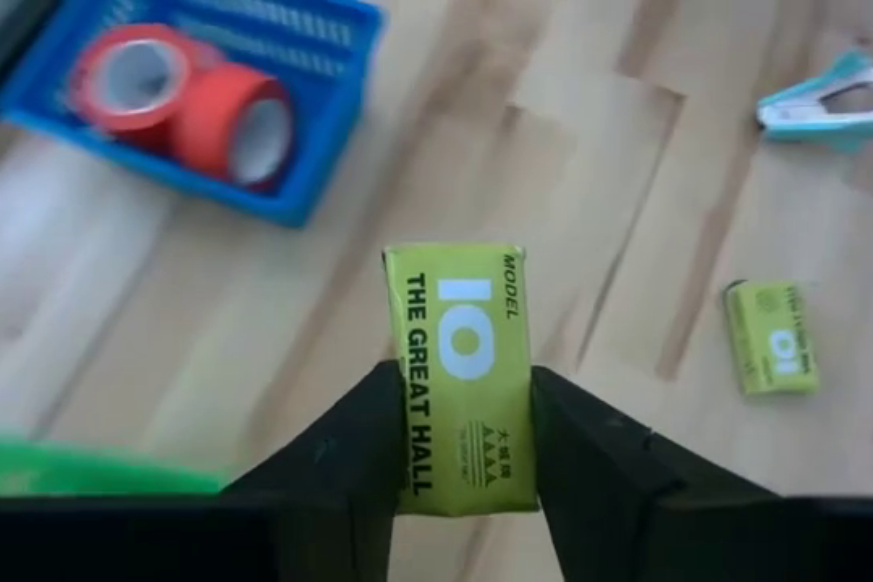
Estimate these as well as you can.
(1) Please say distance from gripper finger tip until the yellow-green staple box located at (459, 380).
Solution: 1.2cm
